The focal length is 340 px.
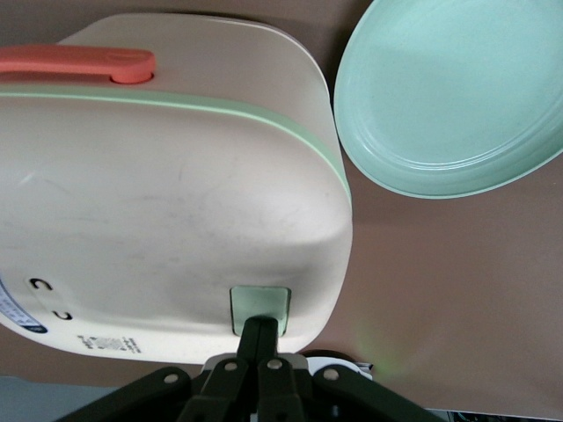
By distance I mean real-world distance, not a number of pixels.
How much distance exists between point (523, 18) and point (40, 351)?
0.835 m

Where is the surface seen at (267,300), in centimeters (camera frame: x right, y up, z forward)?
(-0.7, -3.8, 14.4)

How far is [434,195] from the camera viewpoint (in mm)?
308

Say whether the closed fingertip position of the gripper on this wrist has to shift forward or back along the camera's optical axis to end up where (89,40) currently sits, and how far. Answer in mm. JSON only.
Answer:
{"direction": "forward", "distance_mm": 26}

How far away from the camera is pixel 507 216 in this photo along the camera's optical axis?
35.5cm

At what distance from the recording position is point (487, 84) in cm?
25.7

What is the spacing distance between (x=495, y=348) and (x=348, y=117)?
509 millimetres

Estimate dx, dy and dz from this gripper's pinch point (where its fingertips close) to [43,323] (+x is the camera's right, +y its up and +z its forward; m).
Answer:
(-0.109, -0.002, 0.009)

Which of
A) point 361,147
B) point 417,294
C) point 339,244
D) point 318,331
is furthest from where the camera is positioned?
point 417,294

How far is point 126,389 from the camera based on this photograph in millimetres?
96

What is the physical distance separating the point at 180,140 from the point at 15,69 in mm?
72

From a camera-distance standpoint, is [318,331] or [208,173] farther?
[318,331]

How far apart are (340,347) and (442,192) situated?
0.367m

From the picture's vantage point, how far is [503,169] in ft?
0.960

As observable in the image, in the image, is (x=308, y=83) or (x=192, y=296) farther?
(x=308, y=83)

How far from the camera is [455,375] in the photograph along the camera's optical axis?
633 millimetres

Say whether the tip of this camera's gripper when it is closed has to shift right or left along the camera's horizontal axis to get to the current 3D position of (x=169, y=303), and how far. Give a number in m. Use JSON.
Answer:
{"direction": "left", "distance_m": 0.041}

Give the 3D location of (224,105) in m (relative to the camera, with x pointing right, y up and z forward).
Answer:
(-0.021, 0.037, 0.118)

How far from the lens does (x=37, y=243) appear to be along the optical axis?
123 mm

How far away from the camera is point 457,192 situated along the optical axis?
0.306 m

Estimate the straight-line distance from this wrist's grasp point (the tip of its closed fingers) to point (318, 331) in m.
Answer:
0.034

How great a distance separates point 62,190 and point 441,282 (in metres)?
0.439

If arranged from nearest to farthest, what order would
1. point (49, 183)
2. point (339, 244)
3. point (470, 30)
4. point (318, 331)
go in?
point (49, 183) → point (339, 244) → point (318, 331) → point (470, 30)

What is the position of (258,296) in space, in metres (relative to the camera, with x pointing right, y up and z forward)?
(-0.011, -0.036, 0.142)

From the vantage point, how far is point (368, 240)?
389mm

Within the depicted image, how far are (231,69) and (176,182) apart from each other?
64 millimetres

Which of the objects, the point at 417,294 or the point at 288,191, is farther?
the point at 417,294
